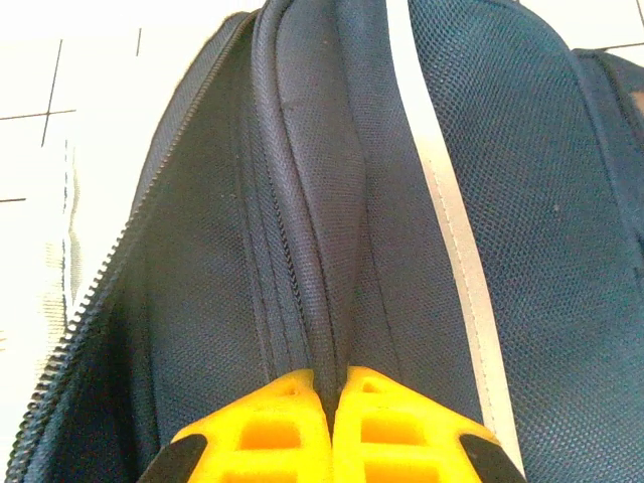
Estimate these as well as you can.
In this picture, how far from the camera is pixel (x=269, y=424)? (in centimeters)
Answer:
Approximately 7.1 centimeters.
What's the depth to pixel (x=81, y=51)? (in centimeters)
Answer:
Depth: 45.0 centimeters.
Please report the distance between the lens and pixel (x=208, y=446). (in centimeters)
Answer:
It's 6.1 centimeters away.
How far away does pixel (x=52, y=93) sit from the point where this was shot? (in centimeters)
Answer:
44.0 centimeters from the camera.
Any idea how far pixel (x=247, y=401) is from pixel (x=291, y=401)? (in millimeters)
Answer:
The distance is about 8 millimeters.
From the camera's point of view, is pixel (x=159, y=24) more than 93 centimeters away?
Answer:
No
